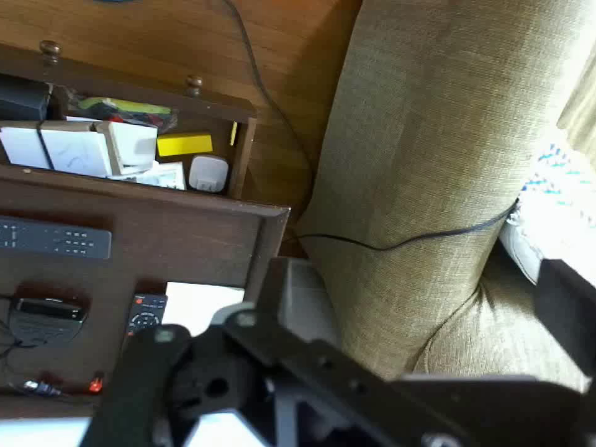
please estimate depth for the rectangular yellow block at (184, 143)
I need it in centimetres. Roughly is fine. 73 cm
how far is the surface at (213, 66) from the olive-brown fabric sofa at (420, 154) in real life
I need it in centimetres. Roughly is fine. 68 cm
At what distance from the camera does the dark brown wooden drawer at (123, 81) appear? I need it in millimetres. 648 mm
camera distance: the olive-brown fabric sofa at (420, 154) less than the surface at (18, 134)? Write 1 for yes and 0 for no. 0
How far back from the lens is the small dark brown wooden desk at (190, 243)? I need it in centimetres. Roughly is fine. 72 cm
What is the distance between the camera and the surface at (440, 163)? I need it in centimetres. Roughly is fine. 76 cm
